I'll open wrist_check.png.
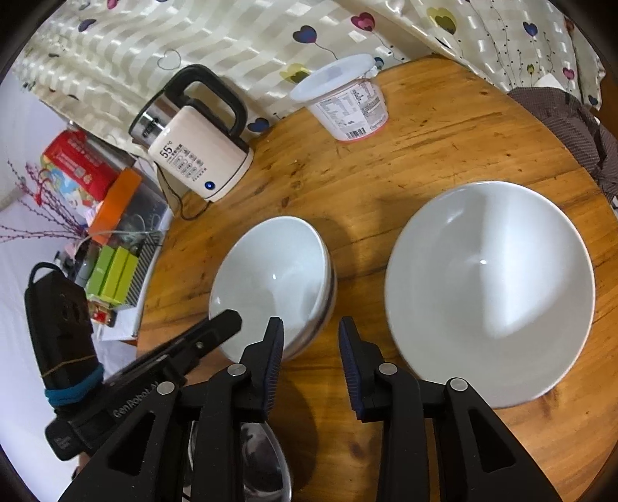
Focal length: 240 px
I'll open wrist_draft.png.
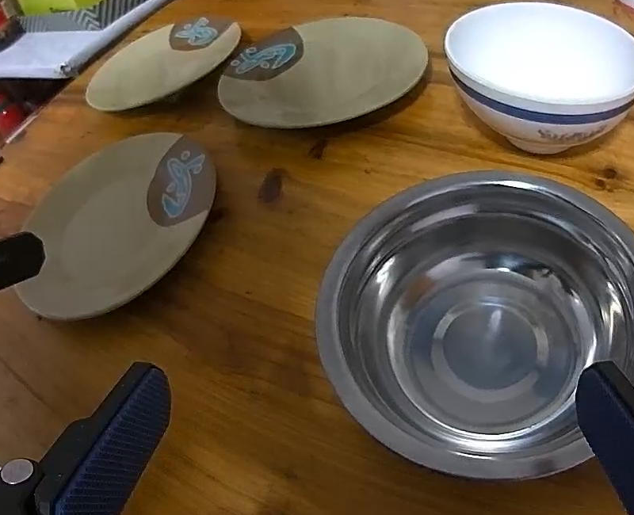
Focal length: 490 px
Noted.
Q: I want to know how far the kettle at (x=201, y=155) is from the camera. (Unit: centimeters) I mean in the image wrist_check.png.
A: 35.5
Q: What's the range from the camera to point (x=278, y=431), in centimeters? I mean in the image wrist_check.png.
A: 16.5
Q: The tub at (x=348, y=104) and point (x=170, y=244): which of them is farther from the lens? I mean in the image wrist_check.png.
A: point (x=170, y=244)
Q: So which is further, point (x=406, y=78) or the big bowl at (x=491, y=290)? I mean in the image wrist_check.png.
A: point (x=406, y=78)
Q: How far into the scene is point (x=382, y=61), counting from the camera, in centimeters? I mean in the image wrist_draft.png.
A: 32.4
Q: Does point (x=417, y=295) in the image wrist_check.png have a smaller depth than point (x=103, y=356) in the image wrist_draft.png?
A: Yes.
